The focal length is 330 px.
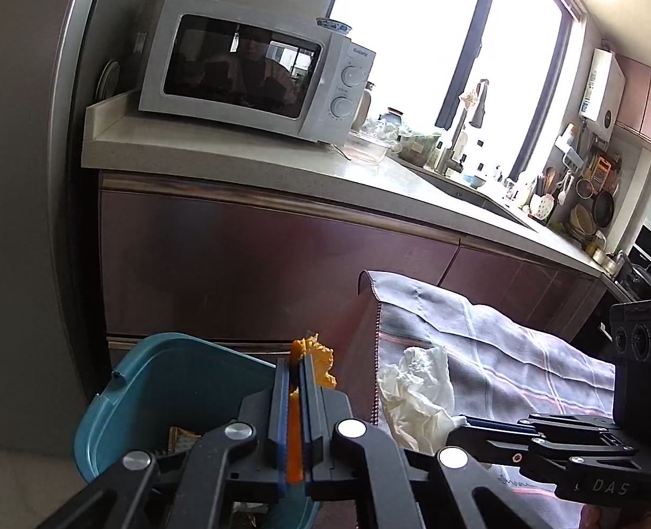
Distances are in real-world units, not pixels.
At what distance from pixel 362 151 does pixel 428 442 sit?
69.8cm

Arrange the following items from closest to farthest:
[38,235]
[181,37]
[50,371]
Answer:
1. [38,235]
2. [50,371]
3. [181,37]

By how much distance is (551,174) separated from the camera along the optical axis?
4.939ft

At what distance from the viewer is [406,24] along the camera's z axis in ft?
3.30

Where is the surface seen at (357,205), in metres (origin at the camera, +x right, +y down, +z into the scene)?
(0.055, -0.099, 0.547)

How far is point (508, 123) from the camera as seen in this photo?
1.47 metres

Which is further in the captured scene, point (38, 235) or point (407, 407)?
point (38, 235)

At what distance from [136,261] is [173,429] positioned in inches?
10.57

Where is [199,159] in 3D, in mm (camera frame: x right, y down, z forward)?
(-169, -146, 409)

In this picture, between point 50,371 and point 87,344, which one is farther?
point 87,344

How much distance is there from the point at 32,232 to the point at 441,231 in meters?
0.71

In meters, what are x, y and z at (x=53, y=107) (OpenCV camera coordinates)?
(-0.281, -0.175, 0.228)

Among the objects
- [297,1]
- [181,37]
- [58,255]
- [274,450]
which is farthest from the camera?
[297,1]

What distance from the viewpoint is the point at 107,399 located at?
0.21m

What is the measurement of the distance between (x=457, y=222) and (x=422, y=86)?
0.84m

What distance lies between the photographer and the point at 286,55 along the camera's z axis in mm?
534

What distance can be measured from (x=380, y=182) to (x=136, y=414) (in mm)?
535

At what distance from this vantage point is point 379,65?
1.08m

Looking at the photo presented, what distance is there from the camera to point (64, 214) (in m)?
0.34

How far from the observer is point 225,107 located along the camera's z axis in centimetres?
55.6

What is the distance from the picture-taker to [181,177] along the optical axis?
0.42 metres

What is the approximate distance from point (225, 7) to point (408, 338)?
0.62 m
